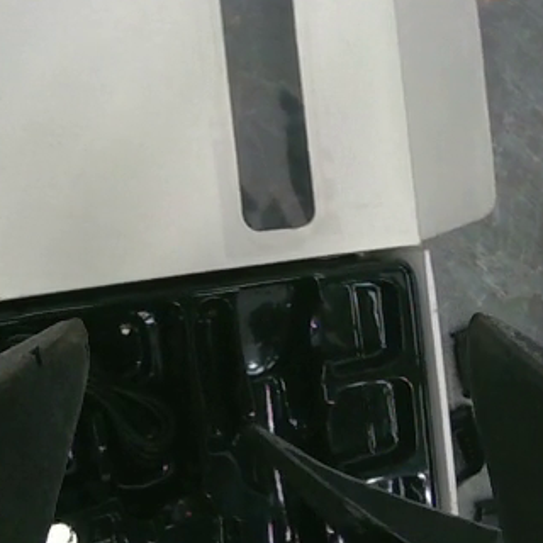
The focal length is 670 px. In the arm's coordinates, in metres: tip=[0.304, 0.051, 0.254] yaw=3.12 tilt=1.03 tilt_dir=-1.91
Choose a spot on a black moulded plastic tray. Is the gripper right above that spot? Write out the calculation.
Black moulded plastic tray: pixel (301, 348)
Going straight down, the gripper lands at: (98, 316)
Offset right in the picture ~ 0.122 m
Offset up in the picture ~ -0.020 m
Picture right, in the arm's axes = (cos(yaw), sin(yaw)) = (cos(3.12), sin(3.12)) = (-1.000, 0.022)
Picture up, in the arm's axes = (-sin(yaw), cos(yaw)) = (-0.022, -1.000)
Move = offset right * picture right + offset up * picture up = 0.122 * (-1.000, 0.022) + (-0.020) * (-0.022, -1.000) = (-0.122, 0.023) m
Goal = tip + move = (0.304, 0.051) + (-0.122, 0.023) = (0.182, 0.074) m
Distance to move = sqrt((-0.122)**2 + 0.023**2) = 0.124 m
Lined up (within 0.02 m)? 0.124 >= 0.02, so no
